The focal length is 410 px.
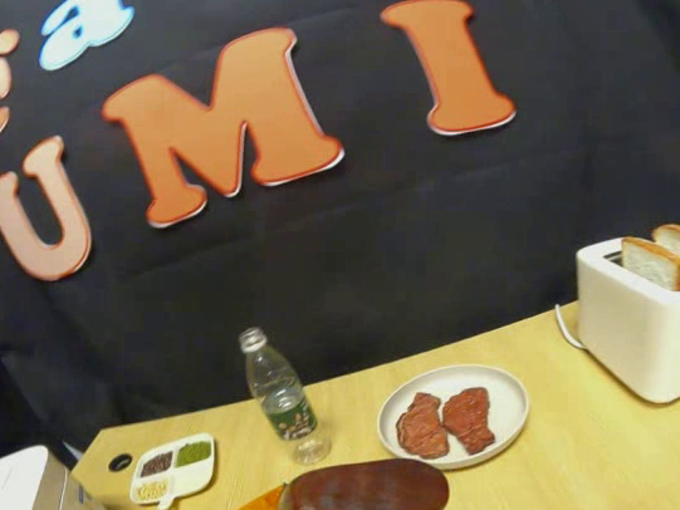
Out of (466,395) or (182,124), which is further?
(182,124)

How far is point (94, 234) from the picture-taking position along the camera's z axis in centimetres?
71.3

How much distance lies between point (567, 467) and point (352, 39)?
0.77 m

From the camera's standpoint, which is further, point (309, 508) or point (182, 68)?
point (182, 68)

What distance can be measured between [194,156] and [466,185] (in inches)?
18.79

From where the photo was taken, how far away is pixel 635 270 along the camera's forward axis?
41.1 centimetres

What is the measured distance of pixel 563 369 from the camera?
0.51 m

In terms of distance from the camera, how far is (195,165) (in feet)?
2.20

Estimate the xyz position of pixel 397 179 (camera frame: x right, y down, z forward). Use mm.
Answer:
(99, -149, 676)

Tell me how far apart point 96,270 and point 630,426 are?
0.97 m

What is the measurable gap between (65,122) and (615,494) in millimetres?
1081

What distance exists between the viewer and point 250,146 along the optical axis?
2.171 feet

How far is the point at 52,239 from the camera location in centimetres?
72.0

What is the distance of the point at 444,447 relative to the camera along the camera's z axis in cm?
42.7

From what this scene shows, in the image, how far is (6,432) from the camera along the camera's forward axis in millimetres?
800

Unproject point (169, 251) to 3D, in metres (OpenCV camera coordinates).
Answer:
(-0.324, -0.014, 0.721)

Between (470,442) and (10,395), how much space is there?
4.297 feet

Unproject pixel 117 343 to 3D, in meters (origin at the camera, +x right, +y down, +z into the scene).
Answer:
(-0.505, 0.215, 0.795)

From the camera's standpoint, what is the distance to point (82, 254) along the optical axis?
727 millimetres

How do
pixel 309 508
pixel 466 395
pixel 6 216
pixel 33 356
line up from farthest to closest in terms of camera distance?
1. pixel 33 356
2. pixel 6 216
3. pixel 466 395
4. pixel 309 508

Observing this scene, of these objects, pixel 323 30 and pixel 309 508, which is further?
pixel 323 30

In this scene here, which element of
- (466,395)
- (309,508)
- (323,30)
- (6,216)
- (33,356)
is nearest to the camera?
(309,508)

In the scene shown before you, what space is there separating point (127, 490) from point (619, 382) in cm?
80.4
